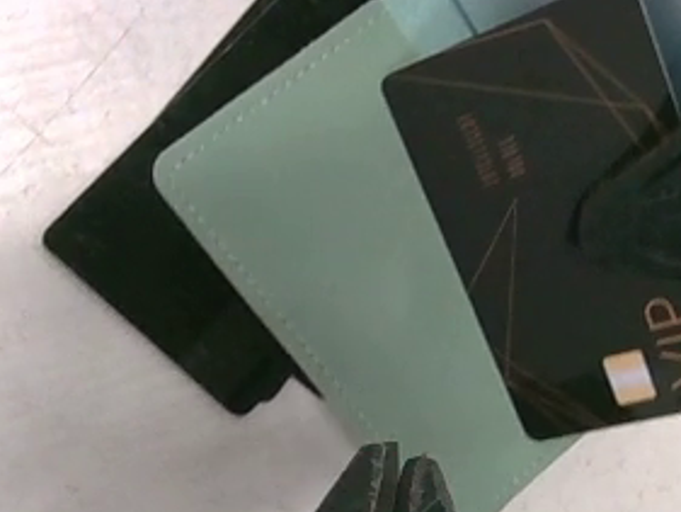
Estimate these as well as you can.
Question: What distance separates the spot at (345, 144) from the camera? Use inches.
Answer: 7.8 inches.

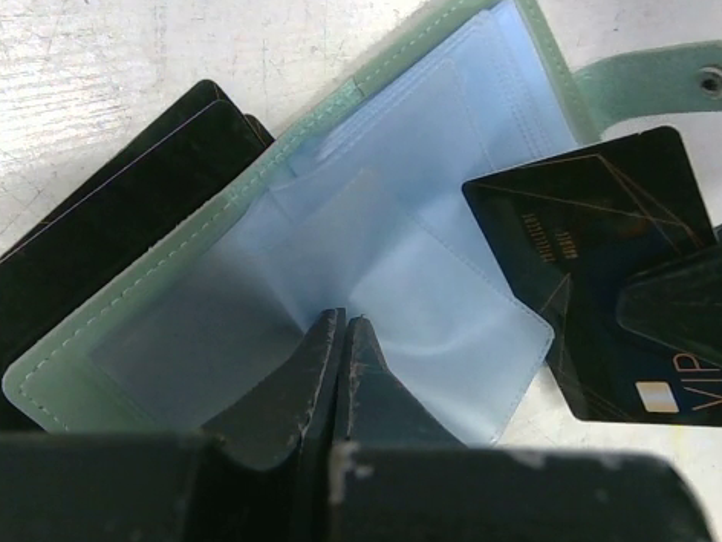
Question: What distance separates the spot at (46, 306) from the camera? Use inches.
Answer: 5.0 inches.

